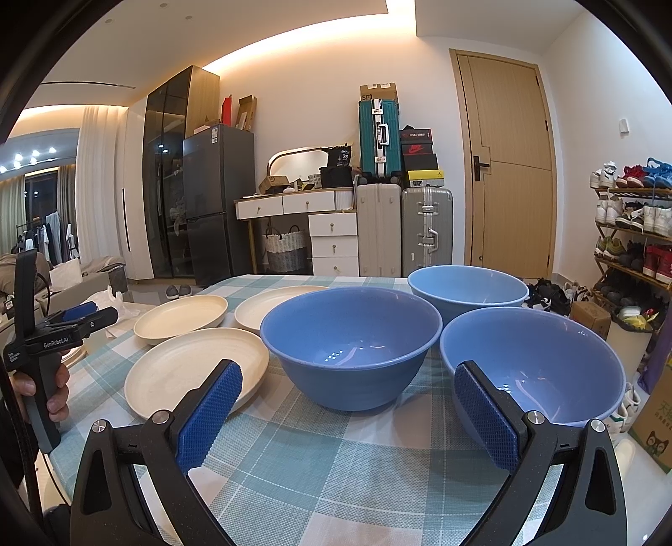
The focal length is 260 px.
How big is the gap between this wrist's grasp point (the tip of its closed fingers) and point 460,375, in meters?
0.057

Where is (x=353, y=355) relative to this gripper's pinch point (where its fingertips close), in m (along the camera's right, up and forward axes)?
(0.004, -0.037, 0.156)

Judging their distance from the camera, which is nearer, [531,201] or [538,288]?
[538,288]

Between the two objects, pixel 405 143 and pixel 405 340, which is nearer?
pixel 405 340

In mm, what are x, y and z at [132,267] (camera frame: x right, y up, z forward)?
(-2721, 297, 2363)

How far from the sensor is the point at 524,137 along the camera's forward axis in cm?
157.5

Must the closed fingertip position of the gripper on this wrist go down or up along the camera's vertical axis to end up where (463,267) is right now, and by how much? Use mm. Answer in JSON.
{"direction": "up", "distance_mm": 73}

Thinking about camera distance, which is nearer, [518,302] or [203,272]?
[518,302]

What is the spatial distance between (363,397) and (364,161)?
174.1 cm

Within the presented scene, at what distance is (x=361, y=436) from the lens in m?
0.197

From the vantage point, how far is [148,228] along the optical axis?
7.162 feet

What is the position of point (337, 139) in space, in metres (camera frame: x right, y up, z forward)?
(-0.097, 1.292, 1.918)

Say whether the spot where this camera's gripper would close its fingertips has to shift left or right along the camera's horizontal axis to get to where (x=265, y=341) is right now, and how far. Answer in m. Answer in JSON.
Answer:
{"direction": "left", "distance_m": 0.068}

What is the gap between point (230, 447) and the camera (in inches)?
6.96

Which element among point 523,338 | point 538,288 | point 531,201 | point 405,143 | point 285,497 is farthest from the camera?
point 531,201

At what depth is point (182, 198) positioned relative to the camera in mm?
1990

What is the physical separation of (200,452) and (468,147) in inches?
92.82

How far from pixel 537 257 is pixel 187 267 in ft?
11.193

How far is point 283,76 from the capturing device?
1.761 m

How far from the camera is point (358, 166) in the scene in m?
1.765

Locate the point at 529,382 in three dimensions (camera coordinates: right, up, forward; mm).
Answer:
(179, -91, 197)

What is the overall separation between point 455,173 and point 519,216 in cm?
70.1

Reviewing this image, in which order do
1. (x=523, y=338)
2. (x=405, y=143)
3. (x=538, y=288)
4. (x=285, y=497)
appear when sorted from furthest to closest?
(x=405, y=143) → (x=538, y=288) → (x=523, y=338) → (x=285, y=497)

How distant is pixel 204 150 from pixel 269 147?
62.4 cm

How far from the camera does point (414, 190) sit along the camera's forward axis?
155.6 centimetres

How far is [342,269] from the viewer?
1854mm

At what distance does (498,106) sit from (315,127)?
1670 mm
